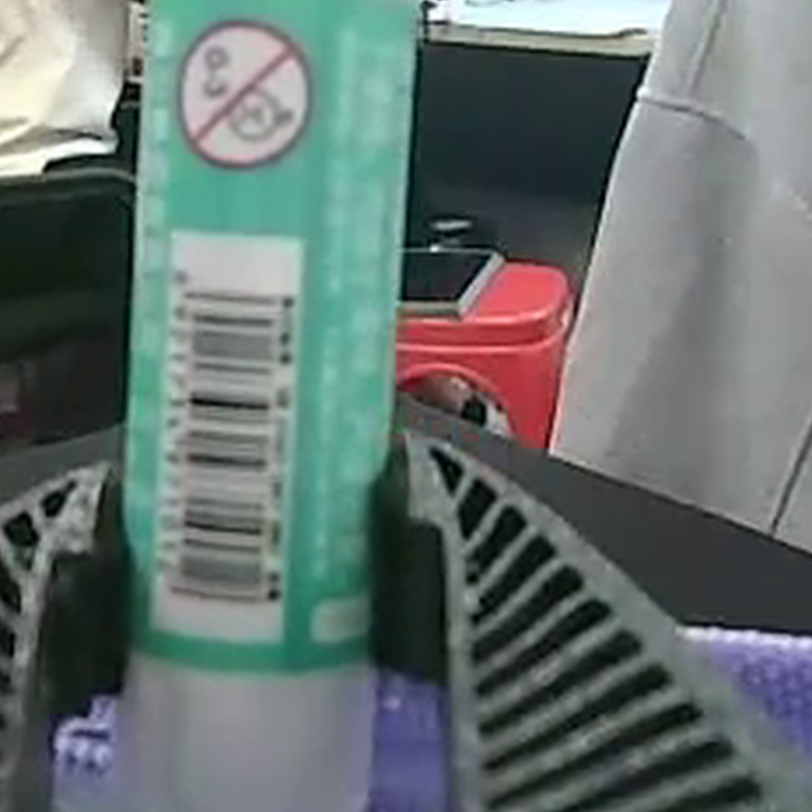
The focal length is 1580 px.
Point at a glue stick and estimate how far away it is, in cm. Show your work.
Pixel: (271, 278)
Edge pixels: (138, 252), (397, 265)
Size in the image = √((397 − 138)² + (265 − 252)²) = 259 px
True size ≈ 2.1 cm
Distance from the camera = focal length × true size / size in the image = 1580 × 2.1 / 259 = 12.8 cm
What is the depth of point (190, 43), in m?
0.12
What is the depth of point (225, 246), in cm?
12.5
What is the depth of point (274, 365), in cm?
12.5
